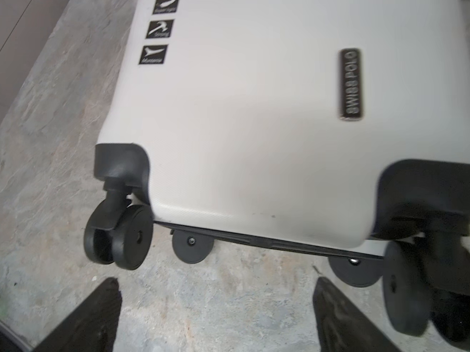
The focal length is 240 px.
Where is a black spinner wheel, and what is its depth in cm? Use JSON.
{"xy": [193, 245], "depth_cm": 34.3}
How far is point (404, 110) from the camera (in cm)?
15.9
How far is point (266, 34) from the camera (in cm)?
20.4
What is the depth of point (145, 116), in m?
0.21
